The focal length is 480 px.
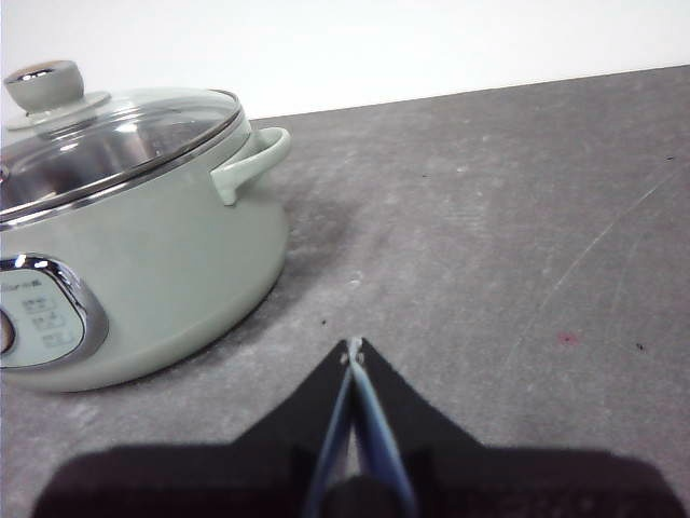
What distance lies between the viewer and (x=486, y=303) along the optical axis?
1.081 ft

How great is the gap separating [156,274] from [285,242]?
118 mm

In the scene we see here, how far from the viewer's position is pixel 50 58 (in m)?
0.890

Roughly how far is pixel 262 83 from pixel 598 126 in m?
0.530

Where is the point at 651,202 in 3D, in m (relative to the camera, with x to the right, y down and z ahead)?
(0.237, -0.044, 0.388)

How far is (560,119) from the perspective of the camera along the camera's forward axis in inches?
22.40

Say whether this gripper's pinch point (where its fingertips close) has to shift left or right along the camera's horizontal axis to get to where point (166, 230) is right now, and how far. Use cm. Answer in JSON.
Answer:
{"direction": "left", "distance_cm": 10.9}

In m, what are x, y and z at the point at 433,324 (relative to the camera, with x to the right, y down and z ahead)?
(0.053, 0.044, 0.323)

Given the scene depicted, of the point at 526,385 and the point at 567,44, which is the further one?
the point at 567,44

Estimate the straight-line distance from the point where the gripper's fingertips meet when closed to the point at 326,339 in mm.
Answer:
202

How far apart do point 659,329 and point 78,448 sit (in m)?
0.349

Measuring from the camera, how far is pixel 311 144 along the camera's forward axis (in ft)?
2.248

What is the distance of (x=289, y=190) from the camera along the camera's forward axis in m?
0.565

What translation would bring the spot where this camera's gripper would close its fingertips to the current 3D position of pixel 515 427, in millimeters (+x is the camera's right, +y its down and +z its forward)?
(82, 60, 113)

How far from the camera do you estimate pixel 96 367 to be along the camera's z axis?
0.972 ft

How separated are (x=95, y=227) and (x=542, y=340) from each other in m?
0.262

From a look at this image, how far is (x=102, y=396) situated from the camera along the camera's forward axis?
329 millimetres

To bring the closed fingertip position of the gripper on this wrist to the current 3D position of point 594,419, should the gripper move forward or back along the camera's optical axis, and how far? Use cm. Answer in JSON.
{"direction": "forward", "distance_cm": 10.8}

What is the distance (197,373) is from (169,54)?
2.253 ft

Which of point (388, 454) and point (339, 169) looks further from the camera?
point (339, 169)

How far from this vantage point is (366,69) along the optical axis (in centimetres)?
75.9

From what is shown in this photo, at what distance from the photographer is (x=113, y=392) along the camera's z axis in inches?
13.03

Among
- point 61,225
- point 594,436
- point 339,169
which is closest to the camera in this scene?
point 594,436

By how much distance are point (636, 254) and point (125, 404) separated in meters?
0.359

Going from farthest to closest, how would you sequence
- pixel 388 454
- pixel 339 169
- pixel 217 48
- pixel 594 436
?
pixel 217 48 → pixel 339 169 → pixel 594 436 → pixel 388 454

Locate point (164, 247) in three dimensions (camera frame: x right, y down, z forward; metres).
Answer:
(-0.111, -0.006, 0.287)

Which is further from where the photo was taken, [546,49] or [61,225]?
[546,49]
